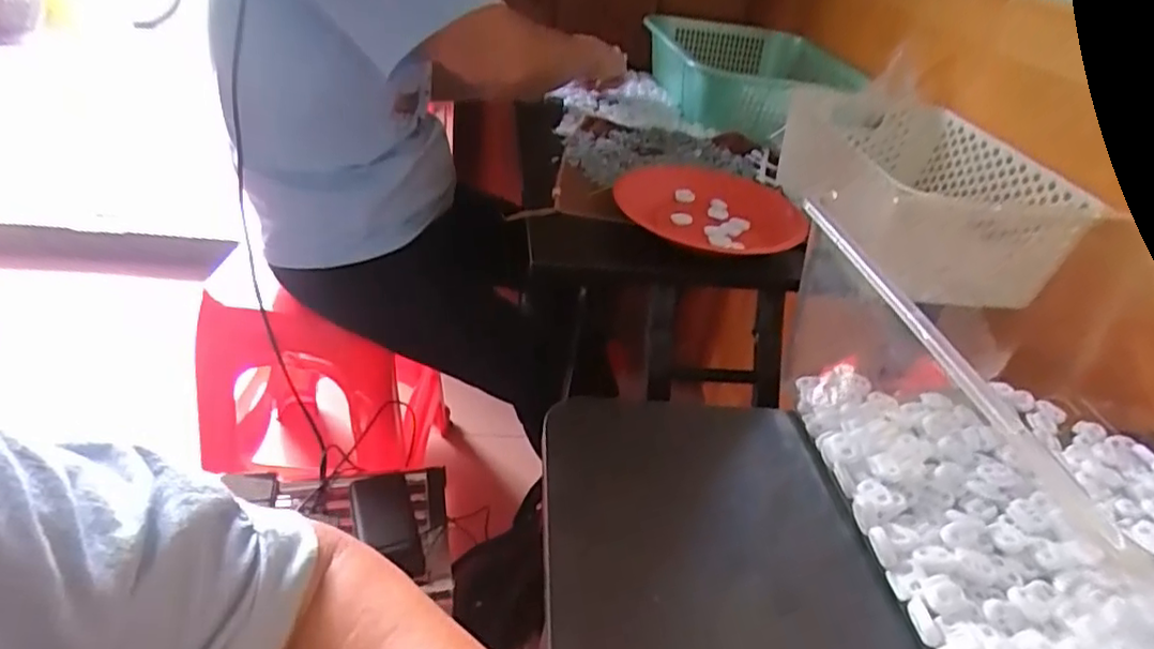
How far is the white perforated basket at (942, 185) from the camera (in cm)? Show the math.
Edges: (788, 111), (1056, 271)
Real size ≈ 34.3 cm
Size in the image = √((1056 - 788)² + (271 - 111)²) = 312 px
Focal length ≈ 670 px
Depth = focal length · real size / size in the image = 670 · 34.3 / 312 = 73.7 cm
